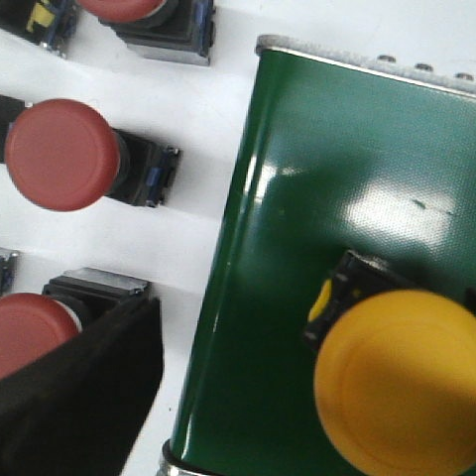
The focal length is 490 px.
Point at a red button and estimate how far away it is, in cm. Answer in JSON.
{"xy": [62, 148], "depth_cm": 16.4}
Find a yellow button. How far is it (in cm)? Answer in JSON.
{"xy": [411, 374], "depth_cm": 9.5}
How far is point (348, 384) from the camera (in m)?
0.096
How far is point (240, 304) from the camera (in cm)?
17.2
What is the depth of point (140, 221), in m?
0.240
